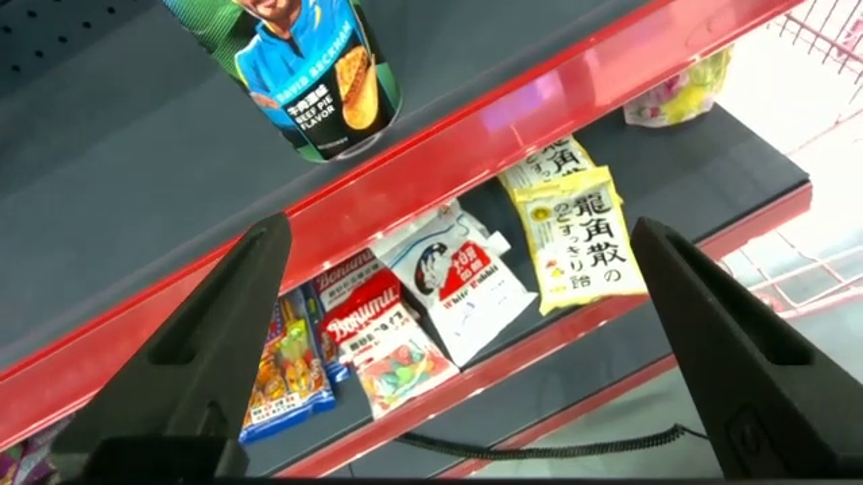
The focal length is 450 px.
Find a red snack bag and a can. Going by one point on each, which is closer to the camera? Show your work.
Red snack bag: pixel (402, 365), depth ≈ 58.8 cm
Can: pixel (294, 46), depth ≈ 16.9 cm
Depths: 16.9 < 58.8
Answer: can
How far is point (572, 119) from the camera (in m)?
0.23
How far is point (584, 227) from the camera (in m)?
0.59
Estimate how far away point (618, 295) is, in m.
0.56
